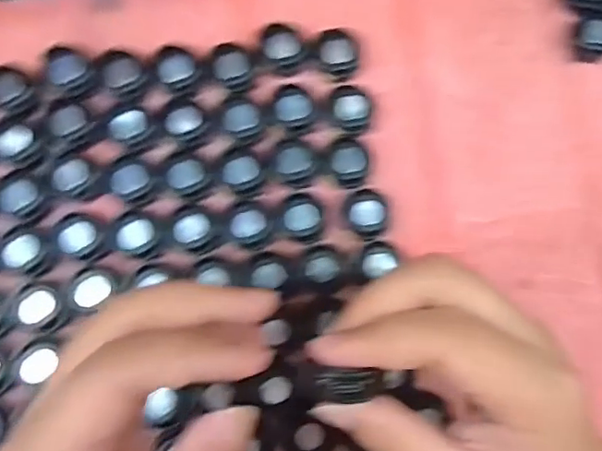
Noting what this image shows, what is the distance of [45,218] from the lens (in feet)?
1.051

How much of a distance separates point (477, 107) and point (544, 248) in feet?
0.308

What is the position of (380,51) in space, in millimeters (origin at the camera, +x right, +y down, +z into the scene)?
(49, -105, 335)

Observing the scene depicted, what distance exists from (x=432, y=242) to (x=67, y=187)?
0.206m

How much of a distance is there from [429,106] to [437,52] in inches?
1.34

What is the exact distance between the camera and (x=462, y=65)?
33.2 cm

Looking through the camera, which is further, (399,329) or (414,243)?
(414,243)

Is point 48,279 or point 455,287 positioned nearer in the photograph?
point 455,287

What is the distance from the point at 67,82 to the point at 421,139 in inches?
8.03

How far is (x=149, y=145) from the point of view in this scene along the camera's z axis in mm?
327

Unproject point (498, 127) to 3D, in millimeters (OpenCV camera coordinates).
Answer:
(120, -59, 328)

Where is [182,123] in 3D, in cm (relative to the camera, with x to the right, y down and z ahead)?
(-6.6, -5.8, 32.2)

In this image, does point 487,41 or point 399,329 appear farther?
point 487,41

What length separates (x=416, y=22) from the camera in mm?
336

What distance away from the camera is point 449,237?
12.44 inches

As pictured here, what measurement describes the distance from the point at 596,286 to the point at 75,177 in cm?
30.6

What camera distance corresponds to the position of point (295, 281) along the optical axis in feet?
0.994

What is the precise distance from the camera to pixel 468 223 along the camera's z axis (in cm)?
31.9

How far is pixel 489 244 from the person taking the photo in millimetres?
317

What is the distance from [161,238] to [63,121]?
0.086 m

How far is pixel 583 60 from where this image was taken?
0.326 metres
